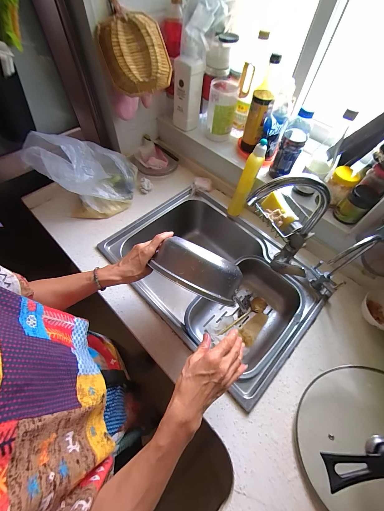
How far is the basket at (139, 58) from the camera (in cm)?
60.7
